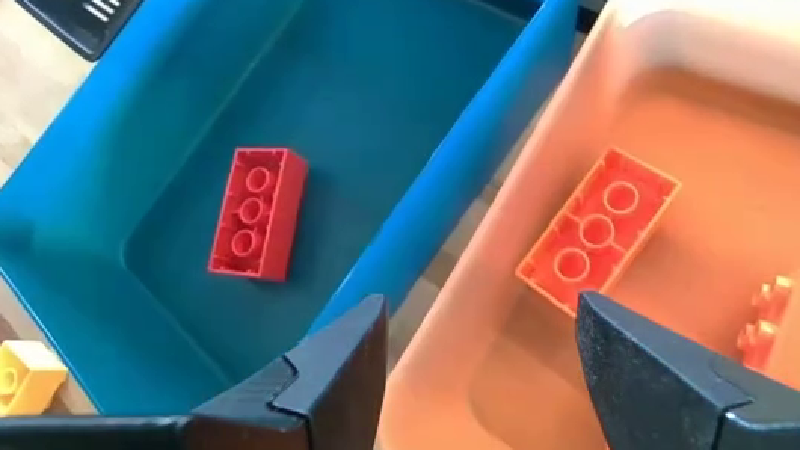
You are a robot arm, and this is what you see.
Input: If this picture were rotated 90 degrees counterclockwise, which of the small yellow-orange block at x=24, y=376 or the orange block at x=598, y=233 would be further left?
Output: the orange block
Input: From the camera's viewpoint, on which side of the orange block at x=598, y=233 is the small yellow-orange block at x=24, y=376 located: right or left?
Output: left
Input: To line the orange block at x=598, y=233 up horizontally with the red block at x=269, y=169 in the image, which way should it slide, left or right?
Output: left
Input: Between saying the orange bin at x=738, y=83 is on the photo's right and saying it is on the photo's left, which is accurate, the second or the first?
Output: the first
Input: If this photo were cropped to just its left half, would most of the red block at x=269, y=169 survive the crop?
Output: yes
